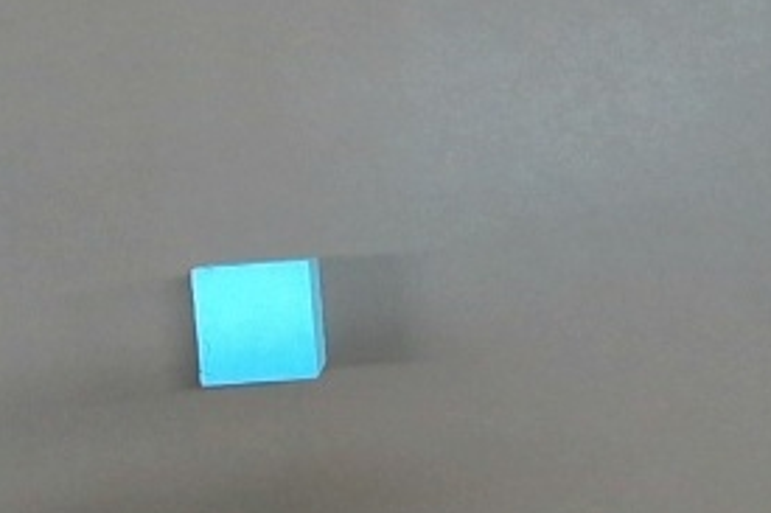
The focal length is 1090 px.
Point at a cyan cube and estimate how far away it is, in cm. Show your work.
Position in the image: (262, 312)
Opposite edges: (197, 327), (323, 318)
Span in the image = √((323 - 197)² + (327 - 318)²) = 126 px
Physical span ≈ 6.3 cm
Depth = focal length × physical span / span in the image = 1090 × 6.3 / 126 = 54.5 cm
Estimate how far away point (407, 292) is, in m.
0.598
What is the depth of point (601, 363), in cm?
59.8
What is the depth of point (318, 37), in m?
0.596
